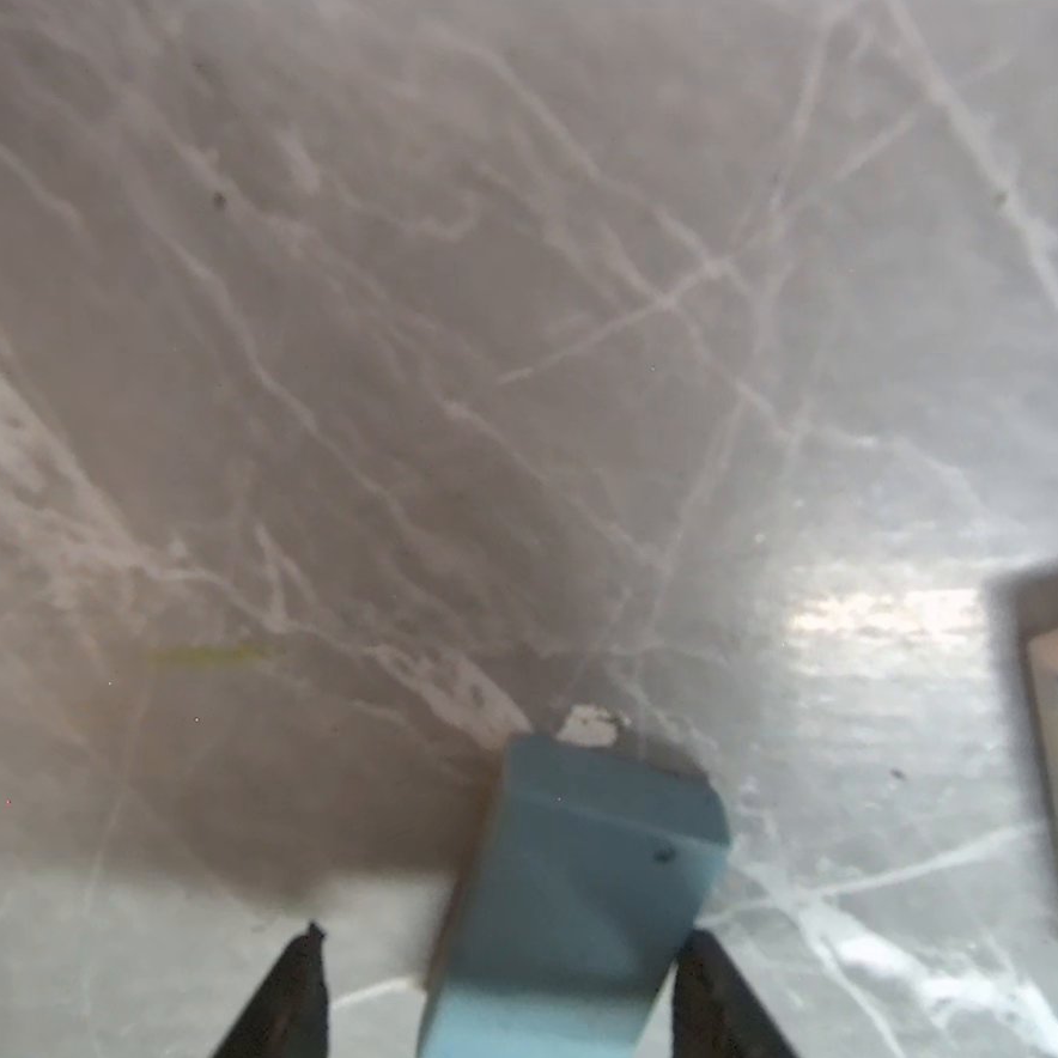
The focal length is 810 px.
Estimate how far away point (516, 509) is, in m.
0.081
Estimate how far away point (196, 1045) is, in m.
0.116
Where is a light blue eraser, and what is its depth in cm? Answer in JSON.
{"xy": [606, 837], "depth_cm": 8.5}
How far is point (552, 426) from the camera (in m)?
0.078
